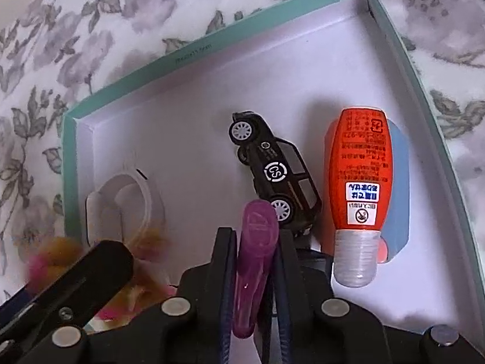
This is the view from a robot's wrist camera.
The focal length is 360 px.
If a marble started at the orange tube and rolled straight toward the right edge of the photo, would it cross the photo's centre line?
no

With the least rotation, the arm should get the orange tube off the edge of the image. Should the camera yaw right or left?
left

